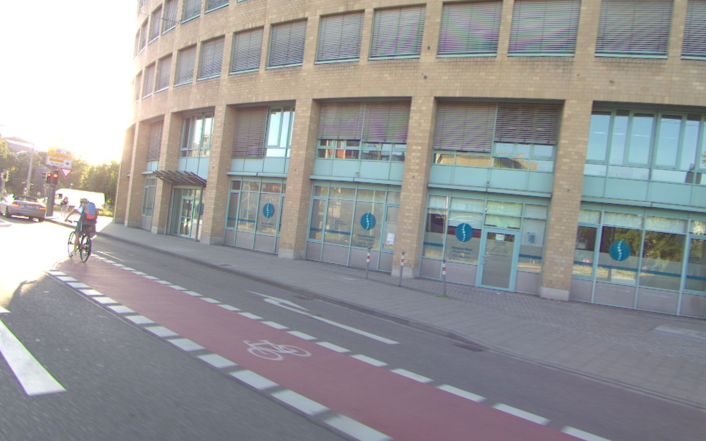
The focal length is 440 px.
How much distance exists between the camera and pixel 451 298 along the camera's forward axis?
39.7ft

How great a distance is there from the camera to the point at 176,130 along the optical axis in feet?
86.1

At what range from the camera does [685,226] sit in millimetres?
14420

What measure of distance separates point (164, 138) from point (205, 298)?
20.1 meters

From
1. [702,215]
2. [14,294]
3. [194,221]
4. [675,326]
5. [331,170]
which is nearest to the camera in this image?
[14,294]

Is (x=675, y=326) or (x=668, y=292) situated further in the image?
(x=668, y=292)

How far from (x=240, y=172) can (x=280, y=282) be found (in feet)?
37.3

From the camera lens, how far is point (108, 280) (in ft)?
31.2

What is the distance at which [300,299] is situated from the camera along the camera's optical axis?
35.4 ft

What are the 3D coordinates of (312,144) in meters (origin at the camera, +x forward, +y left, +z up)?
(19.52, 1.74, 3.21)

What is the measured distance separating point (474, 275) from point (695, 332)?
704cm

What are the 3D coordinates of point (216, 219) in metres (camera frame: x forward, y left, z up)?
(22.37, 6.82, 0.04)

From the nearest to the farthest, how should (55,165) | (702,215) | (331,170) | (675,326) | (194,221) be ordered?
(675,326), (702,215), (331,170), (194,221), (55,165)

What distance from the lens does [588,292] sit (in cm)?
1494

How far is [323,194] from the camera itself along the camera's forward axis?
20.2 meters

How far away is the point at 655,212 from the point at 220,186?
1887 cm

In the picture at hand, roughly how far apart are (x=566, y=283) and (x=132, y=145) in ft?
107

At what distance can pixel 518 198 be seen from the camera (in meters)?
15.9

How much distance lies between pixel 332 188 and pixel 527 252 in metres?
8.69

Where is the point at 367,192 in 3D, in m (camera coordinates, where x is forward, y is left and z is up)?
(19.10, -0.64, 1.17)

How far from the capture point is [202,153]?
986 inches

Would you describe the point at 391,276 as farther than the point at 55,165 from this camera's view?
No

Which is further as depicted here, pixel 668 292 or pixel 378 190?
pixel 378 190
